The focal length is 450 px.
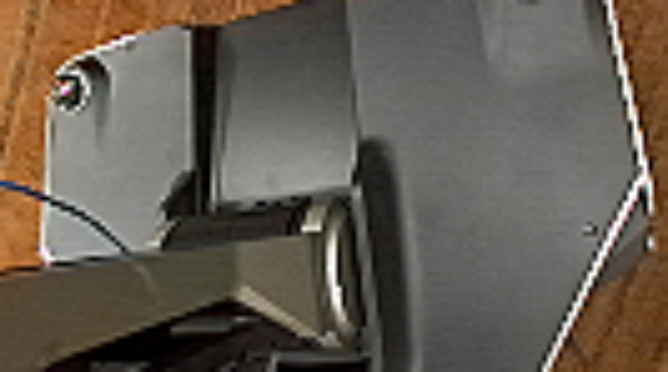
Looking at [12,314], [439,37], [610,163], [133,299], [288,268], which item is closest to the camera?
[12,314]

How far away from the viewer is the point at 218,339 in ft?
0.89

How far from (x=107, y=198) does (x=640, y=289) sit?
66.8cm

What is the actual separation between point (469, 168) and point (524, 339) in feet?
0.47

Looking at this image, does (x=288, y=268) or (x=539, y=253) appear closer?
(x=288, y=268)

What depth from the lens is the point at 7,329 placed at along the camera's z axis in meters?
0.15

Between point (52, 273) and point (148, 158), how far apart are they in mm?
374

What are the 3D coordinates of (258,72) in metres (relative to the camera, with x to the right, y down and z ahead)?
(-0.086, -0.131, 0.527)

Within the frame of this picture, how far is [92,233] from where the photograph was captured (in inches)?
21.19

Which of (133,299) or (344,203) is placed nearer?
(133,299)

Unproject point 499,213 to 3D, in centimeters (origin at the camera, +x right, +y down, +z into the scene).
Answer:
(13.7, 2.3, 36.9)

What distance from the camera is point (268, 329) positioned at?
0.960ft

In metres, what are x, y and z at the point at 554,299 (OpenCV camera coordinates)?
(0.172, 0.088, 0.346)

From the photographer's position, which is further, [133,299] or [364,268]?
[364,268]

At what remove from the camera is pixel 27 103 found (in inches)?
38.99

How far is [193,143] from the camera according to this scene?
1.651 ft

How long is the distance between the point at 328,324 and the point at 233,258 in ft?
0.36

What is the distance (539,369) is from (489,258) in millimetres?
90

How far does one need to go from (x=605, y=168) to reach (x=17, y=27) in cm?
115.3

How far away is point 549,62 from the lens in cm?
37.5

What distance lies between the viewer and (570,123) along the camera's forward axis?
14.29 inches

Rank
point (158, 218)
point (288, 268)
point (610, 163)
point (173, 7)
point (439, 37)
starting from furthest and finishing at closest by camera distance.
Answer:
1. point (173, 7)
2. point (158, 218)
3. point (439, 37)
4. point (610, 163)
5. point (288, 268)

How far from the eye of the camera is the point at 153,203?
51.0cm
